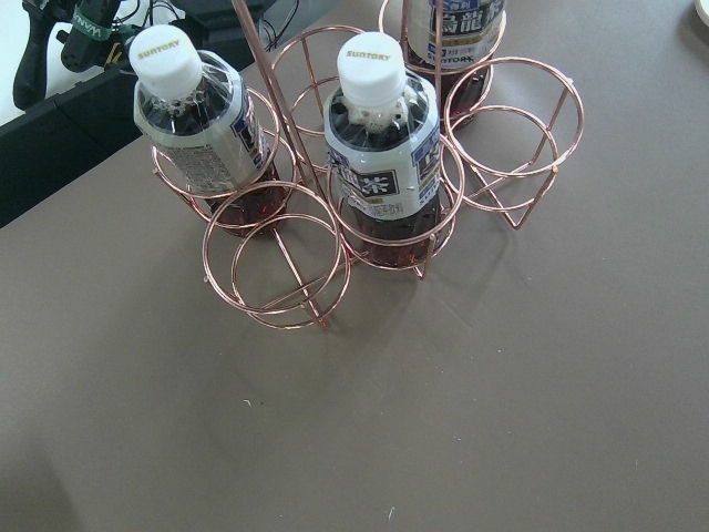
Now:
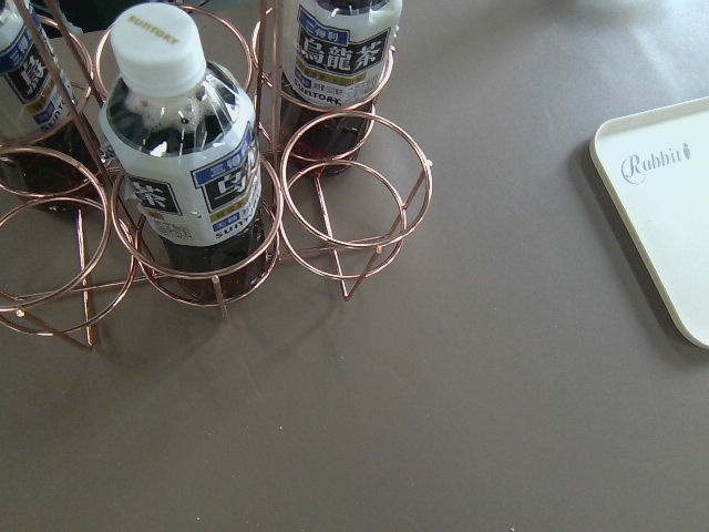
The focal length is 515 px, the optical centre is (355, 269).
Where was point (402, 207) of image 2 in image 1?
[547, 130]
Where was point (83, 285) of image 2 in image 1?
[301, 285]
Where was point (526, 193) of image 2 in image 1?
[647, 77]
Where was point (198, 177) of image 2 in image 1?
[416, 157]
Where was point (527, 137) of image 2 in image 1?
[630, 24]
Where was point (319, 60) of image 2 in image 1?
[453, 29]
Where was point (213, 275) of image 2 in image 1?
[429, 234]
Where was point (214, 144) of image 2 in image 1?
[421, 126]
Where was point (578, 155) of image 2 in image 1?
[687, 22]
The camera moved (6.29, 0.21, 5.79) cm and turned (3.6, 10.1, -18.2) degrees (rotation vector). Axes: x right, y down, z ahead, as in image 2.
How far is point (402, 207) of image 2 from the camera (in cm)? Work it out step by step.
In image 1: (547, 130)
Lens distortion: small
With the camera's turn undone = (547, 130) rotated by (-3.6, -10.1, 18.2) degrees = (475, 219)
Disparity in x = 475 - 402 = 73 px
Pixels from centre = 475 - 355 = 120 px
Depth = (focal length × move right - pixels from centre × move ahead) / disparity = (515 × 6.29 - 120 × 5.79) / 73 = (3239.35 - 694.8) / 73 = 2544.55 / 73 = 34.9 cm
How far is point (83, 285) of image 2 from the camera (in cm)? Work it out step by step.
In image 1: (301, 285)
Lens distortion: small
With the camera's turn undone = (301, 285) rotated by (-3.6, -10.1, 18.2) degrees = (200, 285)
Disparity in x = 200 - 83 = 117 px
Pixels from centre = 200 - 355 = -155 px
Depth = (focal length × move right - pixels from centre × move ahead) / disparity = (515 × 6.29 - (-155) × 5.79) / 117 = (3239.35 - (-897.45)) / 117 = 4136.8 / 117 = 35.4 cm
